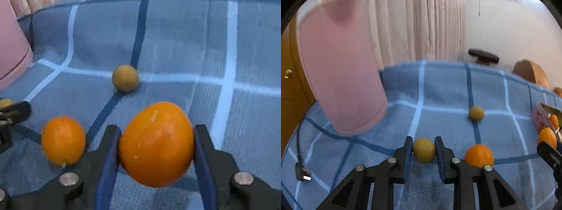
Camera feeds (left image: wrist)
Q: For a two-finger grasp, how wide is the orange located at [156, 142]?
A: approximately 38 mm
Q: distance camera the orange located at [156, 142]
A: approximately 101 mm
